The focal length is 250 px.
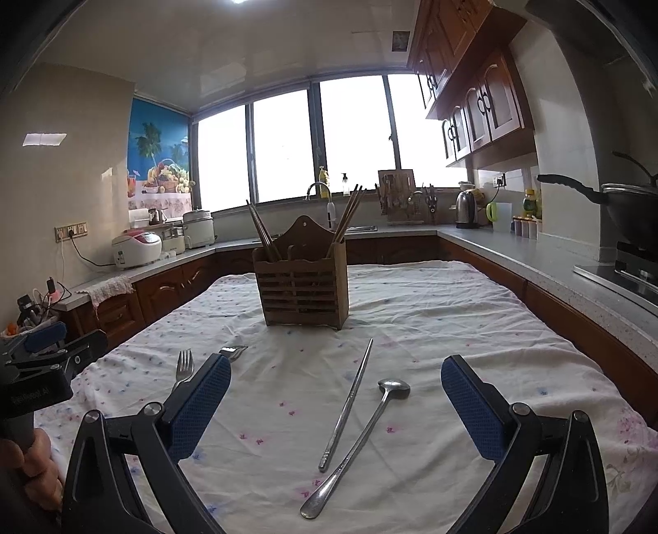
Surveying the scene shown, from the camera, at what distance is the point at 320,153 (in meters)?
2.010

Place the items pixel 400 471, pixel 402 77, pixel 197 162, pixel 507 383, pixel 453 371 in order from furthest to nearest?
1. pixel 197 162
2. pixel 402 77
3. pixel 507 383
4. pixel 400 471
5. pixel 453 371

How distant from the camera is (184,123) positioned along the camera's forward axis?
1910 millimetres

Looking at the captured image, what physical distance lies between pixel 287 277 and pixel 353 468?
31.0cm

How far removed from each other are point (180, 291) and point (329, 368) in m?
1.288

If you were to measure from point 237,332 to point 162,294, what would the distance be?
1.010m

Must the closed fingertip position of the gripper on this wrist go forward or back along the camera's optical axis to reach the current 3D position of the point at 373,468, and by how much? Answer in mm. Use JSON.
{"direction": "forward", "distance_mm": 26}

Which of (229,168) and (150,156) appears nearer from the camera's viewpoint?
(150,156)

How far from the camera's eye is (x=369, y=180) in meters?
2.032

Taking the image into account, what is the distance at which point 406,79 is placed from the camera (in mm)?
1699

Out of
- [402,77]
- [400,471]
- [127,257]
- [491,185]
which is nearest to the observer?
[400,471]

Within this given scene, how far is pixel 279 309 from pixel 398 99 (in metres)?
2.249

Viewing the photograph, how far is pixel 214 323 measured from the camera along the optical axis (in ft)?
1.533

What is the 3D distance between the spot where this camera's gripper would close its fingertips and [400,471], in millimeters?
121

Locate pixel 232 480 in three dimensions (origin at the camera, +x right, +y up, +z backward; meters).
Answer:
(-0.081, -0.161, -0.144)

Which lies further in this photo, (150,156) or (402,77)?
(402,77)

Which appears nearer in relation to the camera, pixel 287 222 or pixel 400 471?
pixel 400 471

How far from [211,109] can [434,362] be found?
9.546ft

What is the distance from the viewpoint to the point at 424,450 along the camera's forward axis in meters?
0.163

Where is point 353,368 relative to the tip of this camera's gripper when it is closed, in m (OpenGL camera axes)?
(0.023, -0.071, -0.168)

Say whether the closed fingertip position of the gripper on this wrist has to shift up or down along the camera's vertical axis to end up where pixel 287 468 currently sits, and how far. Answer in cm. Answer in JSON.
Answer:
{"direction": "down", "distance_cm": 11.5}

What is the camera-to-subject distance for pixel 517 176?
3.720 ft

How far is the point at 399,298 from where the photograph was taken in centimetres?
51.2

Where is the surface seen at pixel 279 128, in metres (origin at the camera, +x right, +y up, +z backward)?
(-0.513, 1.425, -2.019)

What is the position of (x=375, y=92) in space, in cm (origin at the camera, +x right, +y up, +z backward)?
(37.6, 169.5, -179.6)

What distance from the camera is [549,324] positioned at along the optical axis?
36.5 centimetres

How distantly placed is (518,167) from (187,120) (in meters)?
2.978
